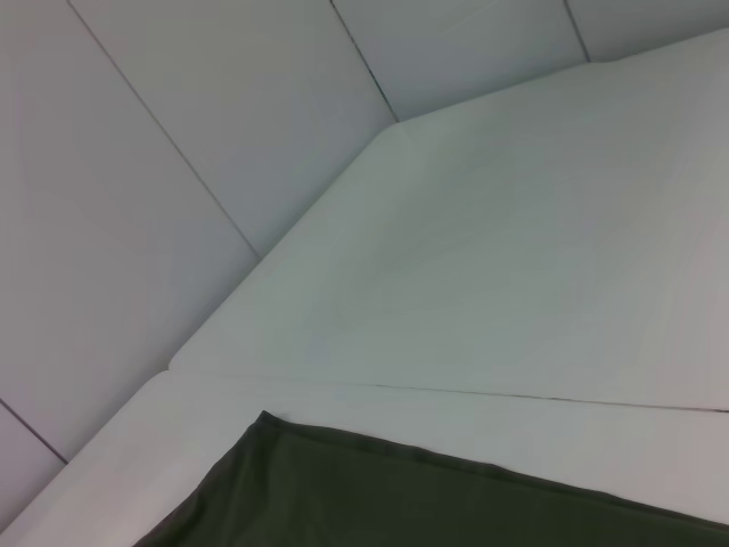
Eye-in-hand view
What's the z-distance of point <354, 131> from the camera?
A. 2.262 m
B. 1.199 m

B.

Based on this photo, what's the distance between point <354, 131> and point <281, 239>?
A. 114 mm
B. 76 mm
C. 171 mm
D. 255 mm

D.

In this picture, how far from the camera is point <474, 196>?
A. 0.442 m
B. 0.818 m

B.

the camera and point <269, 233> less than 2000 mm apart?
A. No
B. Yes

B.

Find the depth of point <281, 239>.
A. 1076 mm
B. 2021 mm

A.

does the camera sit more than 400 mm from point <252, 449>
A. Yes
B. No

A.

